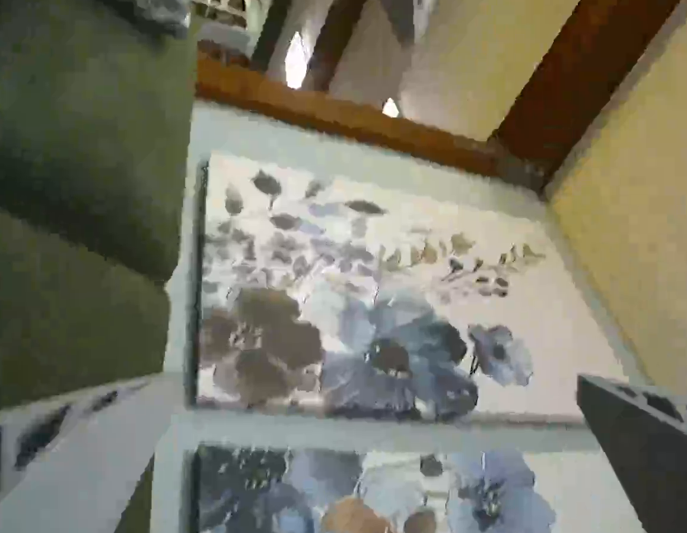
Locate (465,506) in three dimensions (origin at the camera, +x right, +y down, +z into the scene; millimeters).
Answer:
(243, 490, 1159)

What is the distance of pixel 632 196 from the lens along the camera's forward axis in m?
1.93

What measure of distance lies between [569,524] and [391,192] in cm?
108.5

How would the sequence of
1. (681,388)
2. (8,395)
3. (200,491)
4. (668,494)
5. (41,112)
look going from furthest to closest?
(681,388)
(200,491)
(41,112)
(8,395)
(668,494)

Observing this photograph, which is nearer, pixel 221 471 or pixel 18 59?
pixel 18 59

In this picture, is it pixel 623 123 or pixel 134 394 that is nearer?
pixel 134 394

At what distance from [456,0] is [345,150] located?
195.7 cm

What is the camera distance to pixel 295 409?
46.95 inches

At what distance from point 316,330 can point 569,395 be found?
0.70m

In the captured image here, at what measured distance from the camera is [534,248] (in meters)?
1.94

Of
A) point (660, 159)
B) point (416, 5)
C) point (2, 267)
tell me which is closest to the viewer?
point (416, 5)

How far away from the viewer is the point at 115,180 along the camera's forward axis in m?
0.89

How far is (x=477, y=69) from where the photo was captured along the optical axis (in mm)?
3001

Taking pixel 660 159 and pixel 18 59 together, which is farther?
pixel 660 159

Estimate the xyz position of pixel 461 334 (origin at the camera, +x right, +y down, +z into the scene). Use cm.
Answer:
(30.4, 18.2, 150.5)

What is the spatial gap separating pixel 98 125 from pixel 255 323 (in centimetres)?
55.9

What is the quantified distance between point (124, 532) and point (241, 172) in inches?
46.71

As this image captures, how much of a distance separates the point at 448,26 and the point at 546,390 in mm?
2639

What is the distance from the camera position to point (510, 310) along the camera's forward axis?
64.91 inches

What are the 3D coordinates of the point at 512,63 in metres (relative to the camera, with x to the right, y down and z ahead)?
(0.821, -0.987, 2.704)

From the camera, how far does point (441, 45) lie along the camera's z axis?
3.44 meters

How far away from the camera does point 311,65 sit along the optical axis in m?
5.32

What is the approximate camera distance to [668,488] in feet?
0.26
